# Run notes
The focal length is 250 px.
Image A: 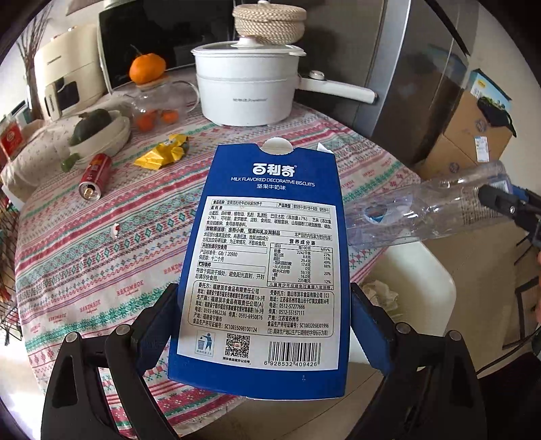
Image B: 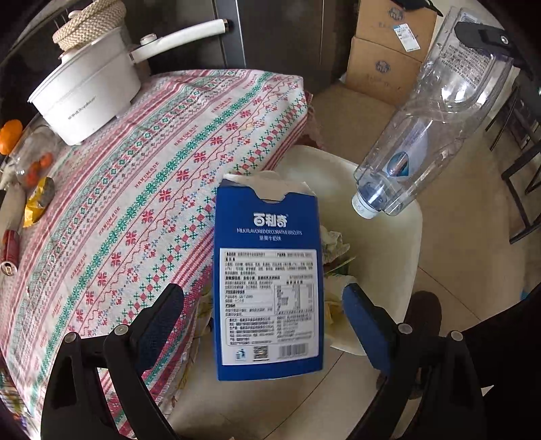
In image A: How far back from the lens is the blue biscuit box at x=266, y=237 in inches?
~3.8 inches
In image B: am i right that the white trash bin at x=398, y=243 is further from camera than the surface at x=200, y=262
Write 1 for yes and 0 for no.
1
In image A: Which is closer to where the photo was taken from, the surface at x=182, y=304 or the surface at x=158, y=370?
The surface at x=182, y=304
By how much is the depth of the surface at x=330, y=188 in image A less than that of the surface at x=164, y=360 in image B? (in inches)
1.5 inches
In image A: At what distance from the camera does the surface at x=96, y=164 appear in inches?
~10.8 inches
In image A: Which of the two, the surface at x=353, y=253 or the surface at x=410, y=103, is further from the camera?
The surface at x=410, y=103
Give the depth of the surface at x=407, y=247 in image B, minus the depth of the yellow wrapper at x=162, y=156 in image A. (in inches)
-2.9 inches
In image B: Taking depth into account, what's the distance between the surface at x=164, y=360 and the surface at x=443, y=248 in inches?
~28.5 inches
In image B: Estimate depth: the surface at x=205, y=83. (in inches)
~11.6 inches
